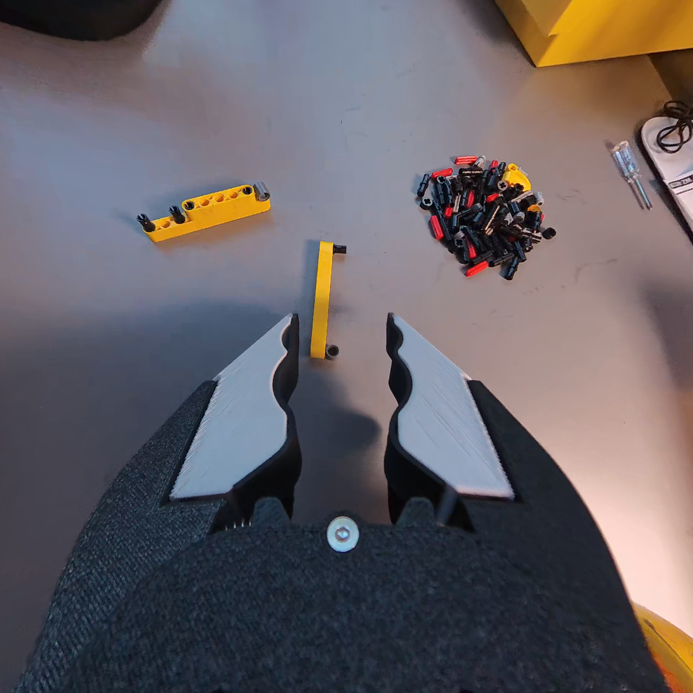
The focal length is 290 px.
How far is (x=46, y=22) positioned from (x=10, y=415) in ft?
0.814

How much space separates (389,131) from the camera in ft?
0.695

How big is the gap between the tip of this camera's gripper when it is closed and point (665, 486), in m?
0.209

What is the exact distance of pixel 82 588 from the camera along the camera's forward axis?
48 millimetres

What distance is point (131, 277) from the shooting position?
15.9cm

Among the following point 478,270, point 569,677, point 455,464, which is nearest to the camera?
point 569,677

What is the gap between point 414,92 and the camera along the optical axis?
22.6 cm

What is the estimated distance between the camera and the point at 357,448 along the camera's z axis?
0.498 ft

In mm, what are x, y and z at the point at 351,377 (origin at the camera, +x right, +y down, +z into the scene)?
(2, 17, 161)

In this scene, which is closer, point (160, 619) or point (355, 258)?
point (160, 619)

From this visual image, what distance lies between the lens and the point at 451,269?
188 millimetres

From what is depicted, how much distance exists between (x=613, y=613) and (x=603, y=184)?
0.293m

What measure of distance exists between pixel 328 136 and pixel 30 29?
203mm

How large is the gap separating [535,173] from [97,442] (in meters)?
0.325

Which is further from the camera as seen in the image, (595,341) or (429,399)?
(595,341)

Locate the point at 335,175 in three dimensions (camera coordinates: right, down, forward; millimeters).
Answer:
(-7, -115, 195)

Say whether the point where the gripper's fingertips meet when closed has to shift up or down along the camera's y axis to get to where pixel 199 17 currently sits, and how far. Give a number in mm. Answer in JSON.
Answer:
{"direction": "up", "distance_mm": 229}

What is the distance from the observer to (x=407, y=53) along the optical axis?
0.773 feet

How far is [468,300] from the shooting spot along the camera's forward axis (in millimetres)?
184

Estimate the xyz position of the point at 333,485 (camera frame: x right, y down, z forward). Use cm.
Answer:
(-0.7, 7.0, 14.6)

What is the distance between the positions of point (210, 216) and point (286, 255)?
4.6 centimetres

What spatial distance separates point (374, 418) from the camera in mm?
157

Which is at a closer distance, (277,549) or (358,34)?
(277,549)

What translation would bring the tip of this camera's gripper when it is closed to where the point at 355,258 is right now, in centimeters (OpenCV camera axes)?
(0.6, -4.1, 2.8)

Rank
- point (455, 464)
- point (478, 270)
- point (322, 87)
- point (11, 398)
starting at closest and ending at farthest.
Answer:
1. point (455, 464)
2. point (11, 398)
3. point (478, 270)
4. point (322, 87)

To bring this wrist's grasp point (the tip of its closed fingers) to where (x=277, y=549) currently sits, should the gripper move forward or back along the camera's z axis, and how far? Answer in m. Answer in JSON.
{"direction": "back", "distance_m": 0.103}

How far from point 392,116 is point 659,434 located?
10.86 inches
